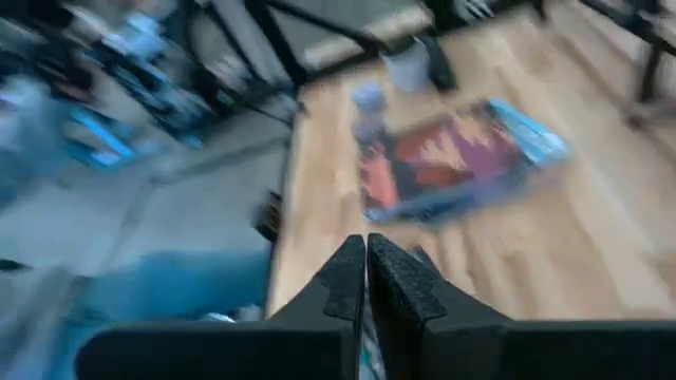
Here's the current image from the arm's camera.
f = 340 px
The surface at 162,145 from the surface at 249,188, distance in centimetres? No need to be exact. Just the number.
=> 133
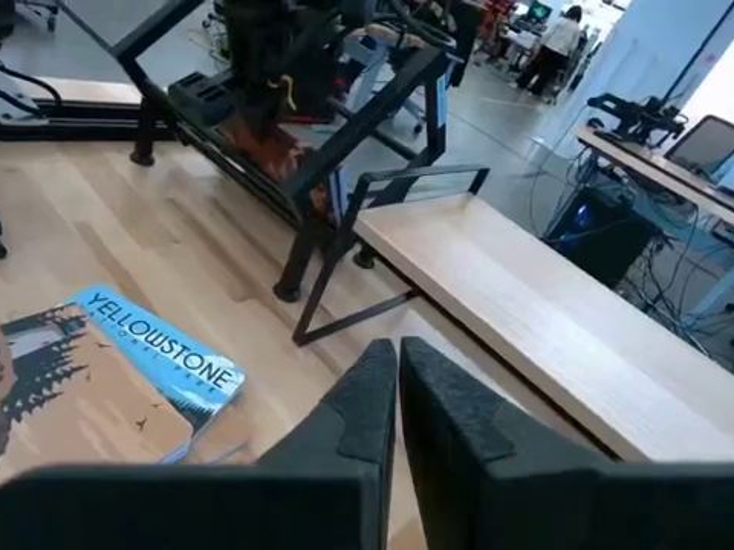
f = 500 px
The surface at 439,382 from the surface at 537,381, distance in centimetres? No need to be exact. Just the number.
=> 27
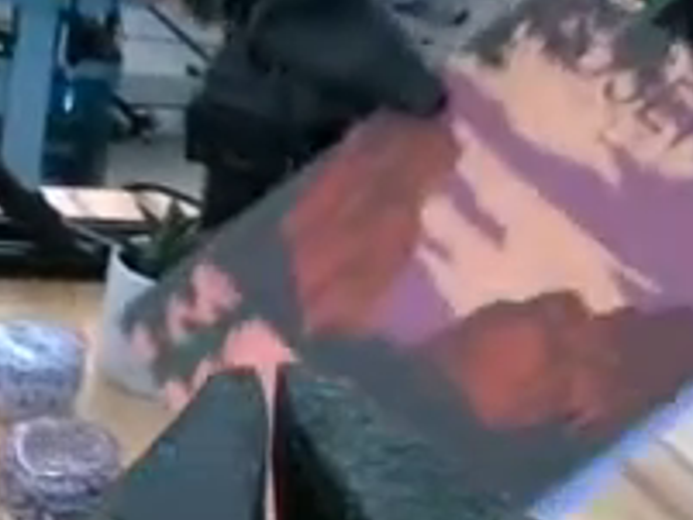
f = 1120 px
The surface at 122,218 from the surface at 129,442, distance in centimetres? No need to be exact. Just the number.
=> 34
